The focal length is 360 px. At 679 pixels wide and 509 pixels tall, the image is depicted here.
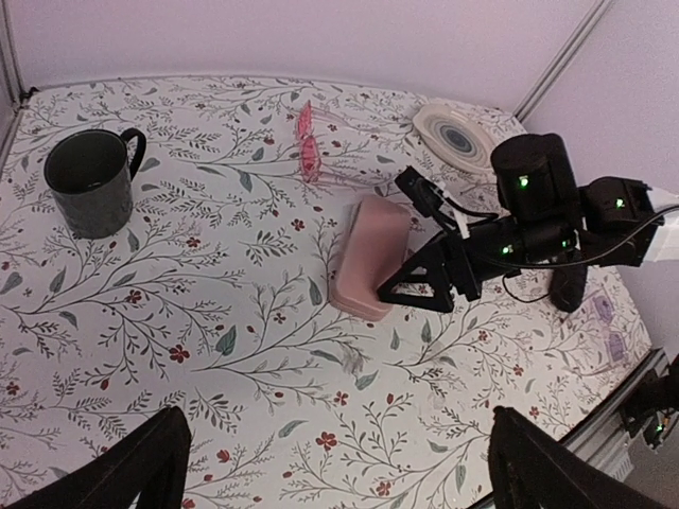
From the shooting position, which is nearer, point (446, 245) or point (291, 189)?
point (446, 245)

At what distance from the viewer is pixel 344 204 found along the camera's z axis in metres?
0.481

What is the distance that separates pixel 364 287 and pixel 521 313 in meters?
0.269

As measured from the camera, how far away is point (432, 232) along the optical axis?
504 millimetres

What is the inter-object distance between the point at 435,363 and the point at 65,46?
71.7cm

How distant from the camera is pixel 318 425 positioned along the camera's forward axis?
31.9 centimetres

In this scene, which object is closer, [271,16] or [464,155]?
[271,16]

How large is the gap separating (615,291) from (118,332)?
0.867 m

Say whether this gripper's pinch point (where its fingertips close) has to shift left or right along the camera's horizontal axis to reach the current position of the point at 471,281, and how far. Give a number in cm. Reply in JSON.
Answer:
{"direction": "right", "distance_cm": 12.6}

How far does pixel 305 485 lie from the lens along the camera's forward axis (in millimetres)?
283

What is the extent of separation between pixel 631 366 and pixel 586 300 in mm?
175

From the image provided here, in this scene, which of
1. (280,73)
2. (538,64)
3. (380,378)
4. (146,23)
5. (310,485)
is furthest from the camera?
(538,64)

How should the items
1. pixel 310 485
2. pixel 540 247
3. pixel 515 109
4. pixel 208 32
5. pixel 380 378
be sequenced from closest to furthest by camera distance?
1. pixel 310 485
2. pixel 540 247
3. pixel 380 378
4. pixel 208 32
5. pixel 515 109

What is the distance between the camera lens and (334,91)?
2.058ft

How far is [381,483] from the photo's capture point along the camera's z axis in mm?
303

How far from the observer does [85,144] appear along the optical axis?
12.19 inches

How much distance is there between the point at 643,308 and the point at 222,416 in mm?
874

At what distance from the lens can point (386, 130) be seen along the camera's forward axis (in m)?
0.609

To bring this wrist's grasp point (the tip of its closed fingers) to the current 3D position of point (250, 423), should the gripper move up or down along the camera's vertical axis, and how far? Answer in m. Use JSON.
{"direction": "down", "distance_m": 0.108}

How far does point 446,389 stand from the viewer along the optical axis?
1.246 ft

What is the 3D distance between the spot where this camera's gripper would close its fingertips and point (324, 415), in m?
0.257

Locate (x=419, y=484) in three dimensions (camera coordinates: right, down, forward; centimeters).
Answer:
(8.5, 24.1, 31.1)

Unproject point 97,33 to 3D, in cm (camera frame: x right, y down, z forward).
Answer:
(-37.9, -34.2, 41.5)

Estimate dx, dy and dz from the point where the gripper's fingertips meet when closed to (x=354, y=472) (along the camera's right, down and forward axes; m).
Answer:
(0.018, 0.162, 0.208)

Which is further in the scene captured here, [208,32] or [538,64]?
[538,64]

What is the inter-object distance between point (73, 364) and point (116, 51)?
487mm

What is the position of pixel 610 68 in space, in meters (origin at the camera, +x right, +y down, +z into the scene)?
(0.669, -0.442, 0.630)
